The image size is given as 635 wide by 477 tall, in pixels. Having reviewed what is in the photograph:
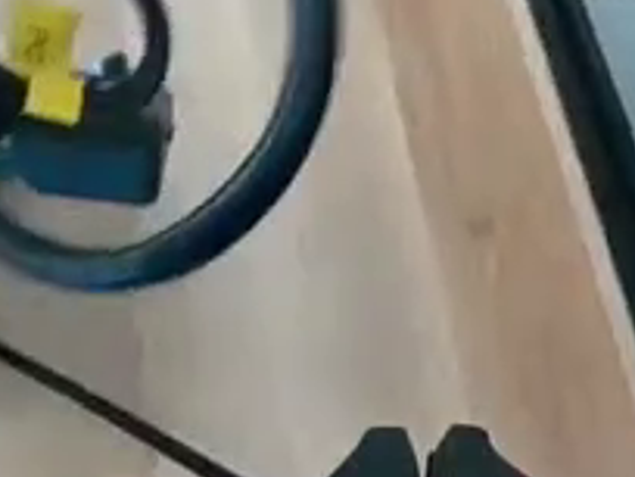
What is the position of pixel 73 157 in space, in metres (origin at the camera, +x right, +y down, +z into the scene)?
(-0.052, -0.017, 0.217)

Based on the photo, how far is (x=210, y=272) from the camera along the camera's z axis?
289 millimetres

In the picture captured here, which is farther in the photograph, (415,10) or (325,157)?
(415,10)

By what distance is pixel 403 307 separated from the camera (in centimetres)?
28.5

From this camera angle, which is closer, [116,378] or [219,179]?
[116,378]

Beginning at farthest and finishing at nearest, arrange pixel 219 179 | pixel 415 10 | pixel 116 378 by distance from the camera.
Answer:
pixel 415 10 → pixel 219 179 → pixel 116 378

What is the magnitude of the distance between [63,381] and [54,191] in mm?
70

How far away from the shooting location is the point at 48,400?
26.7 cm

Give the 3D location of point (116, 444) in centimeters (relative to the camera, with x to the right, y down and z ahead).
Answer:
(-5.3, 5.4, 26.1)

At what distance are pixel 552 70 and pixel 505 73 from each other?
0.051 feet

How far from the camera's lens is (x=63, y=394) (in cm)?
26.8

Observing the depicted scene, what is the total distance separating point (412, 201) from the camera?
0.999ft

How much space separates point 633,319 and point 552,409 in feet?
0.126

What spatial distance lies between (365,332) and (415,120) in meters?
0.077

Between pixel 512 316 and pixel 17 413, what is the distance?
0.453 feet

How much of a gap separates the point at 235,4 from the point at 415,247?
0.110 meters

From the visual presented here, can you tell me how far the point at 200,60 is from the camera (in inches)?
13.05

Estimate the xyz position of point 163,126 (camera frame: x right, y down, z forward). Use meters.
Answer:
(-0.034, -0.024, 0.225)

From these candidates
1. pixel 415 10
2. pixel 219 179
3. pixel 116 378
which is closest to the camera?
pixel 116 378

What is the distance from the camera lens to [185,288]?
28.6cm

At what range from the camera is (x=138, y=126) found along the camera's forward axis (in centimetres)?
22.1

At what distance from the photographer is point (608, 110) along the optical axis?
1.068 feet
